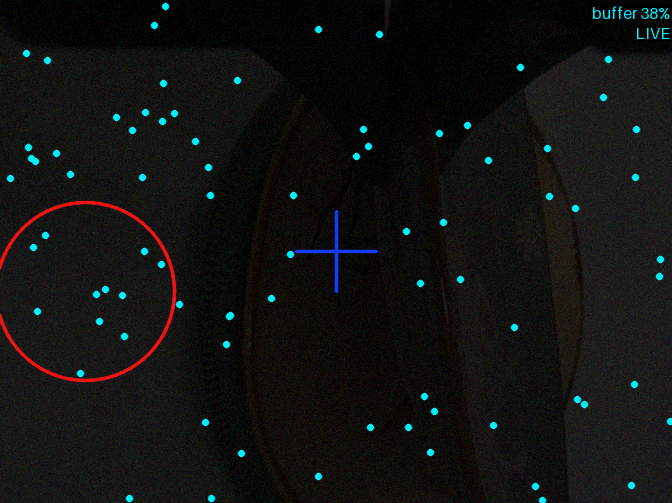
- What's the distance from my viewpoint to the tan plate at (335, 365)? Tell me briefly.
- The camera depth at the tan plate at (335, 365) is 21.2cm.
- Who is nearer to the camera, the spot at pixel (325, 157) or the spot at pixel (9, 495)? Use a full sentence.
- Of the spot at pixel (325, 157) and the spot at pixel (9, 495), the one in front from the camera's view is the spot at pixel (9, 495).
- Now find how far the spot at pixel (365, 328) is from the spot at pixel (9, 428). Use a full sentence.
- In the real scene, the spot at pixel (9, 428) and the spot at pixel (365, 328) are separated by 11.0cm, point to point.
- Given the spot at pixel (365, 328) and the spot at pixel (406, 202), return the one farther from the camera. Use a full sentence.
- In this photo, of the spot at pixel (365, 328) and the spot at pixel (406, 202), the more distant one is the spot at pixel (365, 328).
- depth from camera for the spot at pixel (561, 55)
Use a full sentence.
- Relative to the camera, the spot at pixel (561, 55) sits at a depth of 7.7cm.
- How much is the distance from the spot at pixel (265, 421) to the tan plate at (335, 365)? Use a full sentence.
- The straight-line distance between the spot at pixel (265, 421) and the tan plate at (335, 365) is 3.2cm.
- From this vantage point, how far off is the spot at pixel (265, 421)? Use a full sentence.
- From the viewpoint of this photo, the spot at pixel (265, 421) is 19.2cm away.
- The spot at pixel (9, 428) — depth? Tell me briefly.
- The spot at pixel (9, 428) sits 17.4cm from the camera.
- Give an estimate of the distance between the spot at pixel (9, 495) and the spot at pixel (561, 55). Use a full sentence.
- In the real scene, the spot at pixel (9, 495) and the spot at pixel (561, 55) are separated by 17.4cm, point to point.
